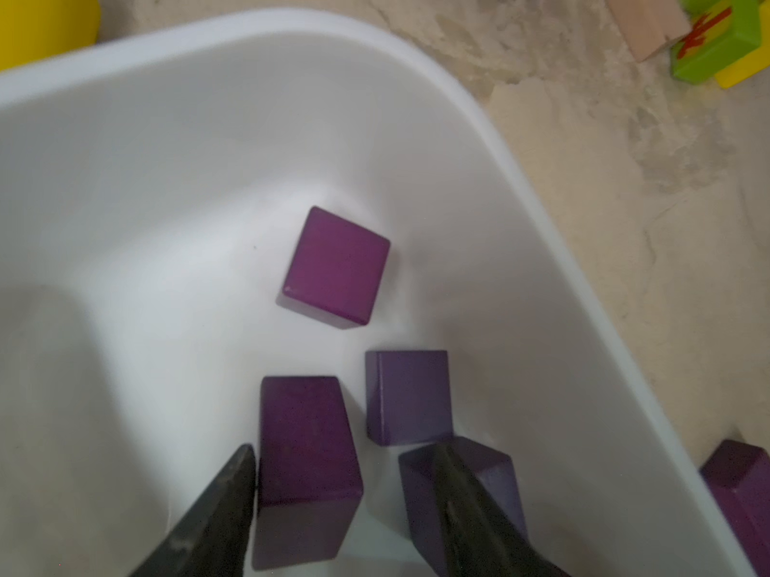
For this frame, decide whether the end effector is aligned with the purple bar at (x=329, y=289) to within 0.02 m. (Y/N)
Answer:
N
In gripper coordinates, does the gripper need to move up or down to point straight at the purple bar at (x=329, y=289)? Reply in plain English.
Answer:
In the gripper's frame, pointing straight at the purple bar at (x=329, y=289) requires the gripper to move up.
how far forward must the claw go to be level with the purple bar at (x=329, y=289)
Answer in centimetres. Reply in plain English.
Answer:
The fingertips would draw level with the purple bar at (x=329, y=289) after a forward move of 3.2 cm.
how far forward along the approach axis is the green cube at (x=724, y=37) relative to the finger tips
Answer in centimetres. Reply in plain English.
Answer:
Projected onto the approach axis, the distance from the fingertips to the green cube at (x=724, y=37) comes to 14.6 cm.
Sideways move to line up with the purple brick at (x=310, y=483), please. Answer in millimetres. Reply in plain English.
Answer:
Measured left/right from the fingertips, the purple brick at (x=310, y=483) sits 11 mm left.
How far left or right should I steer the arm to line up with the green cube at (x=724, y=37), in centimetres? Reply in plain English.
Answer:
Lining my fingers up with the green cube at (x=724, y=37) takes a sideways move of 19.8 cm right.
